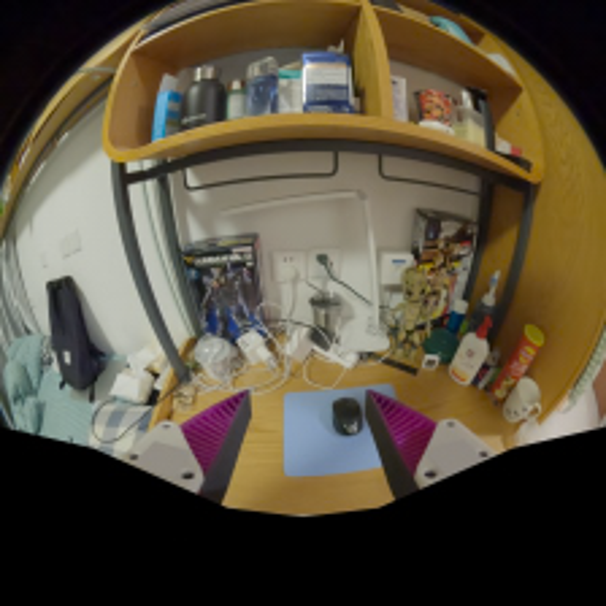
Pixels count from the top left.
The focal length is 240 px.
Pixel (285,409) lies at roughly 19.6 in from the camera.
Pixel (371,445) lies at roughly 16.0 in from the camera.
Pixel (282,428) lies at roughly 18.0 in from the camera.
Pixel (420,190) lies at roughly 20.6 in from the camera.
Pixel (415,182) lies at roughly 16.0 in from the camera.
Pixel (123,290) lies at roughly 25.6 in from the camera.
